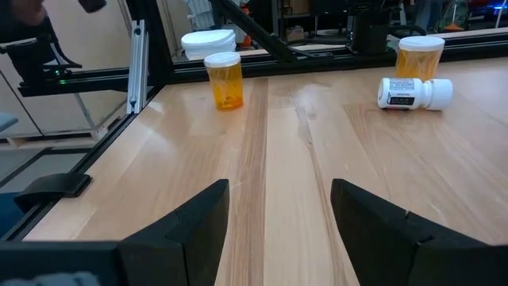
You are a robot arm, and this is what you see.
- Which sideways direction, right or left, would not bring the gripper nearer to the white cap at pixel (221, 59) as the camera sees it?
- right
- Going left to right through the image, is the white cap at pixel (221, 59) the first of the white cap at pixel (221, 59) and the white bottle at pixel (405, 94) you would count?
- yes
